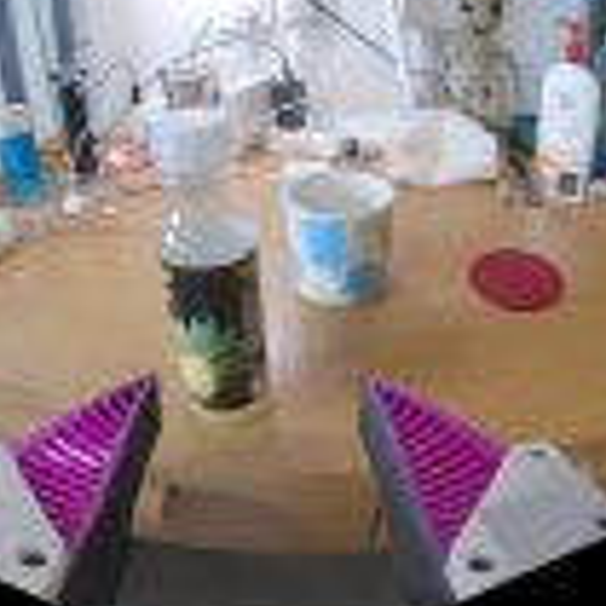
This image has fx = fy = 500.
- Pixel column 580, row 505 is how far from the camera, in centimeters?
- Maybe 8 centimeters.
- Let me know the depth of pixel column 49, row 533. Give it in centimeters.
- Depth: 7 centimeters.
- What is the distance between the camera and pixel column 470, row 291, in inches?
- Depth: 17 inches.
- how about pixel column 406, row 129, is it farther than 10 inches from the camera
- Yes
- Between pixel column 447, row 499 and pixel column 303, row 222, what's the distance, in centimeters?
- That's roughly 28 centimeters.
